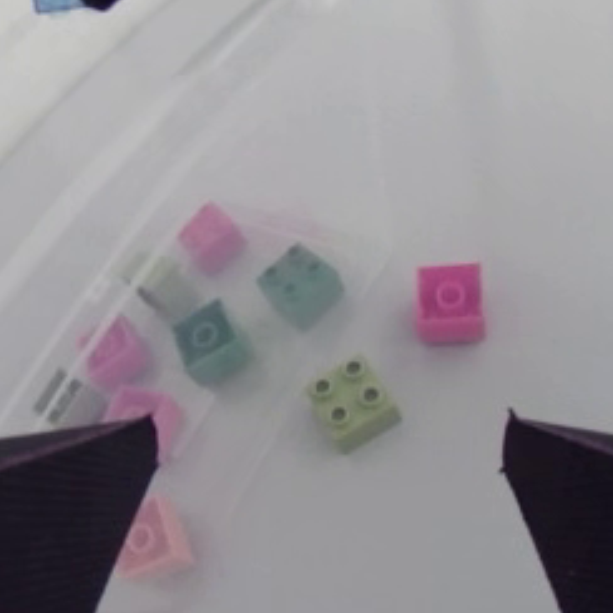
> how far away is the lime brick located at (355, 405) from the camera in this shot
24.2 cm
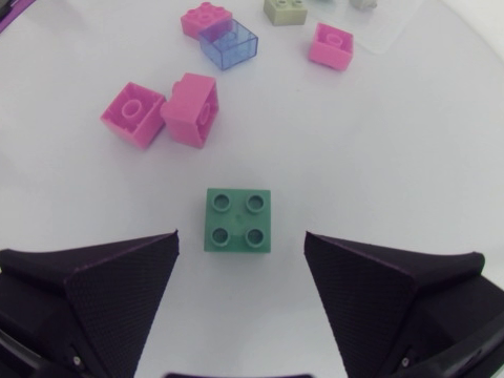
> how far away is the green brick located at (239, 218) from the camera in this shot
11.2 cm
